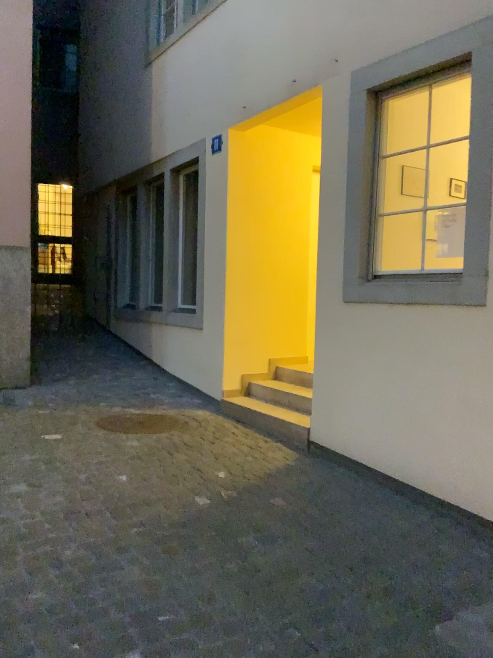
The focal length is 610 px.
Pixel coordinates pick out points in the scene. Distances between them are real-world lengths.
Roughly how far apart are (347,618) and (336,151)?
9.62 ft

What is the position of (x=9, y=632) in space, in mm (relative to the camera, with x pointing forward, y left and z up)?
(2146, 823, -1057)

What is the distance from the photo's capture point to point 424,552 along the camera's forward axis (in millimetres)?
3001

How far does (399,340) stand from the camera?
3.77 metres

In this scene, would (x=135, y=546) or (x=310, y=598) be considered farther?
(x=135, y=546)

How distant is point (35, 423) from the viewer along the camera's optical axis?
181 inches

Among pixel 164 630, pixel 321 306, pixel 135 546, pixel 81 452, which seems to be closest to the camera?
pixel 164 630

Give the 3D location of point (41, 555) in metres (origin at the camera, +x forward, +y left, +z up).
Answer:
(2.68, 0.89, -0.99)

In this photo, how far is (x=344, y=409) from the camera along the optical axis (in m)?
4.19

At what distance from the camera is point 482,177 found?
3.26 meters

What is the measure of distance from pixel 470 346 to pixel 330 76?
2167 millimetres

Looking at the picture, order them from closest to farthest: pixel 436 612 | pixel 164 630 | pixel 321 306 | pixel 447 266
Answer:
1. pixel 164 630
2. pixel 436 612
3. pixel 447 266
4. pixel 321 306

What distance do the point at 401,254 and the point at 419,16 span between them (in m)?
1.55

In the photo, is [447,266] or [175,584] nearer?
[175,584]

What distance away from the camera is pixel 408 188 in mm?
4541

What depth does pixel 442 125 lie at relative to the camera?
477cm

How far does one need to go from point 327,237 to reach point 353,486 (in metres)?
1.66

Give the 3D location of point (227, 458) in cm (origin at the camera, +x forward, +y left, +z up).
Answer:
(419, 13, -88)

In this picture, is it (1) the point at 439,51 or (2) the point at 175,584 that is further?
(1) the point at 439,51

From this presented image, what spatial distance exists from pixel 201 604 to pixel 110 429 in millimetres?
2393

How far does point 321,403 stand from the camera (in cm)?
444

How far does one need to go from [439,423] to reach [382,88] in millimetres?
2151

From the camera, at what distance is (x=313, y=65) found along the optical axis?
445 centimetres
